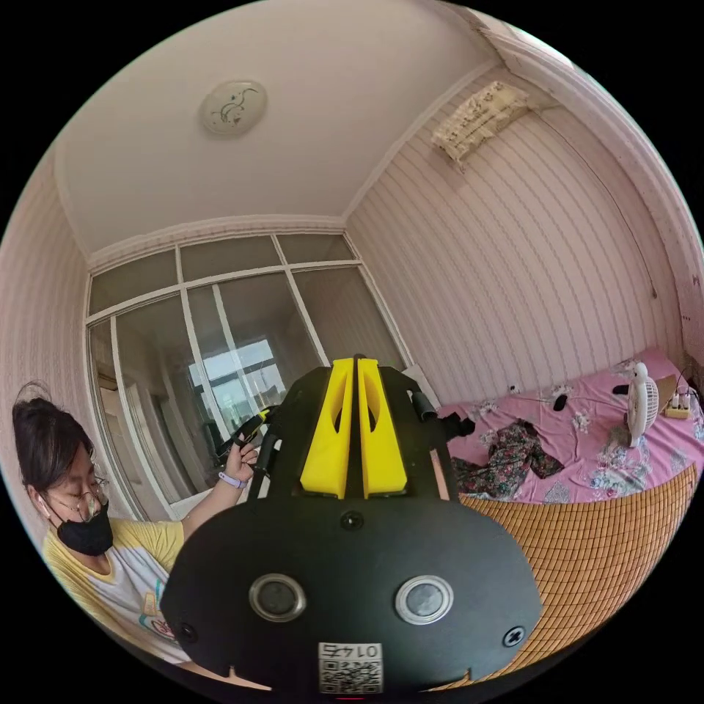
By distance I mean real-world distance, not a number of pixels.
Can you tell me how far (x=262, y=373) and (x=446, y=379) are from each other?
1773 millimetres

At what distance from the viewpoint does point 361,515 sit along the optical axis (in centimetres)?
4.5

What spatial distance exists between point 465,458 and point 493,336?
3.482 ft

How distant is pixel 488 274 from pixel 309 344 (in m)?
1.705

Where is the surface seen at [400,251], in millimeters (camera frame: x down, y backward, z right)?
(-1138, -1973, 506)

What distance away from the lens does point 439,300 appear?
6.044 feet

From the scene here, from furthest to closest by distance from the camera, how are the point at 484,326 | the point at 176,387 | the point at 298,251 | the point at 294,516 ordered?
the point at 298,251
the point at 484,326
the point at 176,387
the point at 294,516

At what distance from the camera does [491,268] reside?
136.8 cm

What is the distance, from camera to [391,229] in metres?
1.955

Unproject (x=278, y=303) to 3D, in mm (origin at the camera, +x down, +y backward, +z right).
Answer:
(-524, -1822, -701)

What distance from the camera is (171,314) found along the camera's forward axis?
1297 mm

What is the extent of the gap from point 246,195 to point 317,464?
7.469 ft

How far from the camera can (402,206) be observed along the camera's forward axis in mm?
1752

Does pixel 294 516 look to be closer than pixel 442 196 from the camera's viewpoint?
Yes

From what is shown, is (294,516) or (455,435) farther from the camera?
(455,435)

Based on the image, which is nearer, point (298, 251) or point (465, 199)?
point (465, 199)

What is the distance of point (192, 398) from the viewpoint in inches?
52.08

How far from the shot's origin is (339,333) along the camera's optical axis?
2099mm

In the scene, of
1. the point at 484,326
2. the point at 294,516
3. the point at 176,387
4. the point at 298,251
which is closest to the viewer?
the point at 294,516

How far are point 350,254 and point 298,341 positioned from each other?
1.378 meters

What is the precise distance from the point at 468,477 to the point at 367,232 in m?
2.530

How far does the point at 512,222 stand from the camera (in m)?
1.088

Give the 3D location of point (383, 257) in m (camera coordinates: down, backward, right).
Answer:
(-1.158, -2.164, 0.345)
